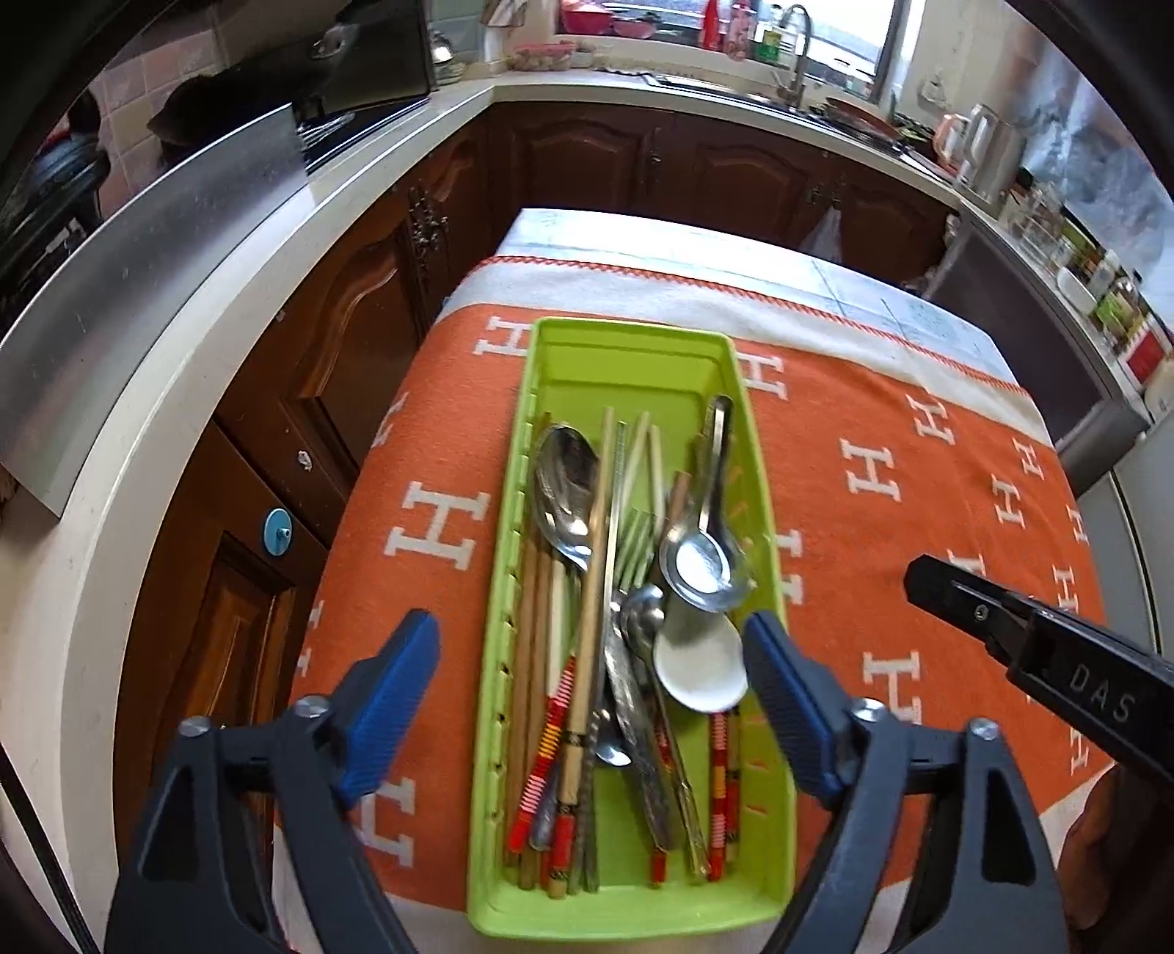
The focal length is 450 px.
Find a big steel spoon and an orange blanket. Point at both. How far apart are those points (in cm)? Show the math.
Big steel spoon: at (566, 485), depth ~ 21.5 cm
Orange blanket: at (881, 470), depth ~ 26.9 cm
Gap across the image ~ 21.9 cm
Depth gap = 26.9 - 21.5 = 5.4 cm
Straight-line distance = sqrt(gap across the image**2 + depth gap**2) = sqrt(21.9**2 + 5.4**2) = 22.6 cm
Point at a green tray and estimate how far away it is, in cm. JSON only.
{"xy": [723, 382], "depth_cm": 25.4}
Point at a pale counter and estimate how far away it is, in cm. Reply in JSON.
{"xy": [243, 309], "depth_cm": 19.7}
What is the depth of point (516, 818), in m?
0.154
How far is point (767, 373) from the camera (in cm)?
30.5
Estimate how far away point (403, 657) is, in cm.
9.1
